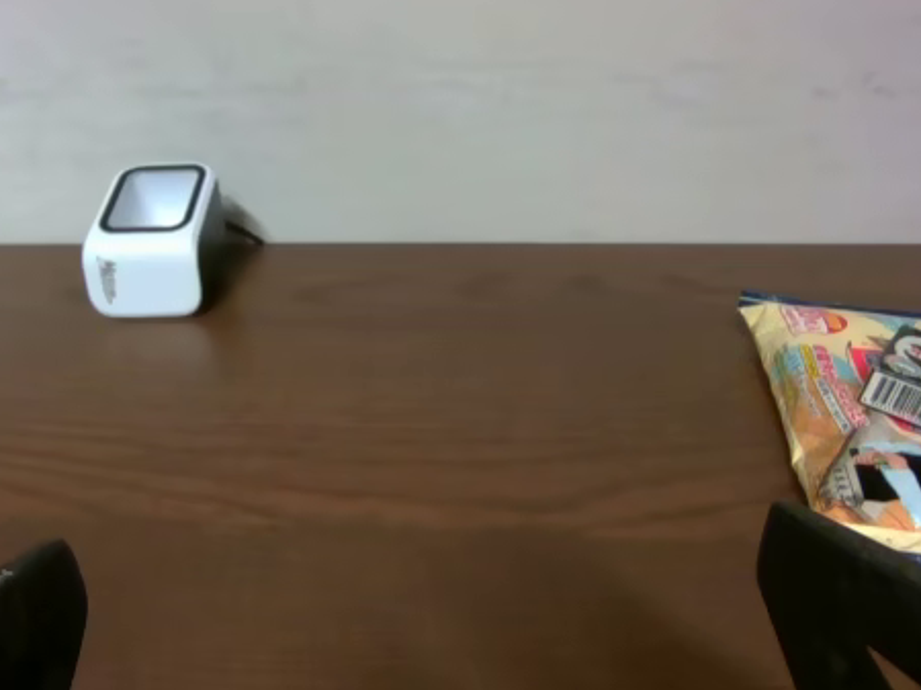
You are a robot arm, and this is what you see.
- gripper approach distance the barcode label at [919, 400]: 0.204 meters
- fingertip distance (the scanner at [152, 240]): 0.446 meters
